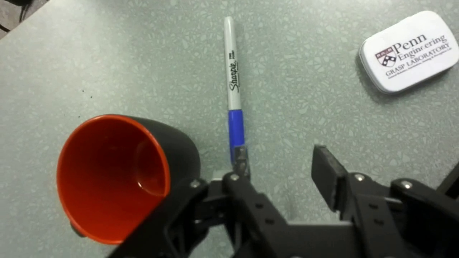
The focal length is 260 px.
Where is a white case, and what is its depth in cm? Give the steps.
Pixel: (410, 51)
Edges: (395, 24), (423, 80)
Apparent size = sqrt((423 - 395)**2 + (80 - 24)**2) = 63 px
Real size ~ 4.8 cm
Depth = focal length * real size / apparent size = 260 * 4.8 / 63 = 19.8 cm
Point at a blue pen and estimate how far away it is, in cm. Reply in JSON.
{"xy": [235, 110], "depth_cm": 23.3}
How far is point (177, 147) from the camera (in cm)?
20.3
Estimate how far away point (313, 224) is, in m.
0.10
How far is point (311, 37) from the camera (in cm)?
22.8
